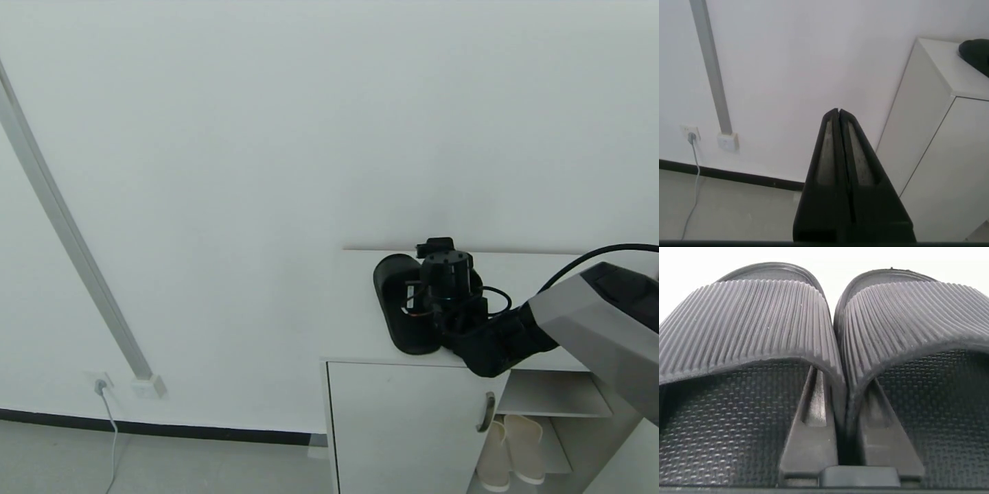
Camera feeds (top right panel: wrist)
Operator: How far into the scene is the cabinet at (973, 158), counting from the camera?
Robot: About 0.500 meters
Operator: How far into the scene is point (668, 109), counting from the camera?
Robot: About 0.917 meters
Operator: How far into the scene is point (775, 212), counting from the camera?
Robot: About 1.070 meters
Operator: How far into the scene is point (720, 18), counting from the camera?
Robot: About 0.674 meters
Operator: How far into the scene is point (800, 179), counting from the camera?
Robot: About 1.109 meters
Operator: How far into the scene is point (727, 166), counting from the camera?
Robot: About 1.107 meters
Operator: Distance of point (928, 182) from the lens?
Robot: About 0.563 meters
